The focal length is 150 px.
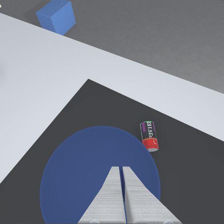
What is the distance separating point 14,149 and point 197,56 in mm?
1650

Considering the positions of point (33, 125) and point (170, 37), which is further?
point (170, 37)

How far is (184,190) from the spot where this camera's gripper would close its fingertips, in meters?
0.161

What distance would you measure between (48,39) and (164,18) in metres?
1.754

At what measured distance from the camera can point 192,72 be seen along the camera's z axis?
53.49 inches

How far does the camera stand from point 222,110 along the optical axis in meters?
0.315

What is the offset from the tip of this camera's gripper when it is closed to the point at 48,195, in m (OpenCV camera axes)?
(-0.099, 0.060, 0.070)

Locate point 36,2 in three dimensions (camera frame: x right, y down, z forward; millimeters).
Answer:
(-984, -1425, 1969)

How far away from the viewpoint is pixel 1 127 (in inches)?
12.03

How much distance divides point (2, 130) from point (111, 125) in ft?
0.719

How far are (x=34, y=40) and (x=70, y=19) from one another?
1.447 meters

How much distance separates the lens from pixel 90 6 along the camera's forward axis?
74.48 inches

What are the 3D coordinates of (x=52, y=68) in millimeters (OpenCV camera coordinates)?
(-149, -107, 379)

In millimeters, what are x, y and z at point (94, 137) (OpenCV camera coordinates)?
(-31, 45, 266)

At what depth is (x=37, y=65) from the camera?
0.385m

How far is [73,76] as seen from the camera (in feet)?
1.201

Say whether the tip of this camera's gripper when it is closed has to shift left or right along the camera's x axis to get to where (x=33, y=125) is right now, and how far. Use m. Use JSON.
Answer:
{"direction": "left", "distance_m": 0.167}

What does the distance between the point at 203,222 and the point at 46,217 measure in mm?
225

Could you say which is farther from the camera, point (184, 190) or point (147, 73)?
point (147, 73)

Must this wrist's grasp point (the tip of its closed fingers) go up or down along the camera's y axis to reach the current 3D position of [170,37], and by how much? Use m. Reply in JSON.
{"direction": "up", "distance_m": 0.842}

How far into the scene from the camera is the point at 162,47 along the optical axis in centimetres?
151.9

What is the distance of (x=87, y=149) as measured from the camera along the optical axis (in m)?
0.268

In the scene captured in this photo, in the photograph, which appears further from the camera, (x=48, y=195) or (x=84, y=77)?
(x=84, y=77)

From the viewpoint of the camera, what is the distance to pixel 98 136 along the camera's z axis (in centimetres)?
26.6

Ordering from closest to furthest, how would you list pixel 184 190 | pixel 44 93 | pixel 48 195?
pixel 48 195, pixel 184 190, pixel 44 93

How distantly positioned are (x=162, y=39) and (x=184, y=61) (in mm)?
351

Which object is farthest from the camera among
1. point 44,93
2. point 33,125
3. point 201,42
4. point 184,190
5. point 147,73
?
point 201,42
